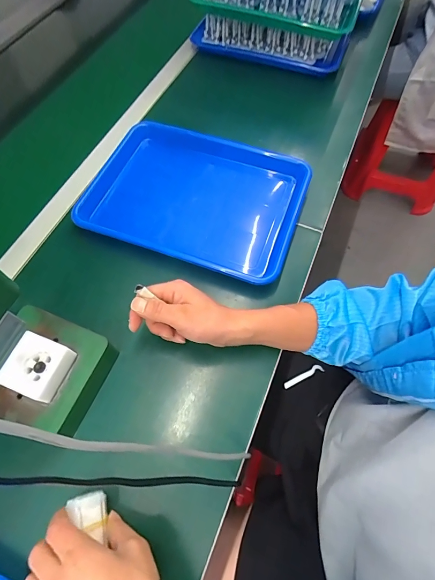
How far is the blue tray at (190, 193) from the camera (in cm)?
53.8
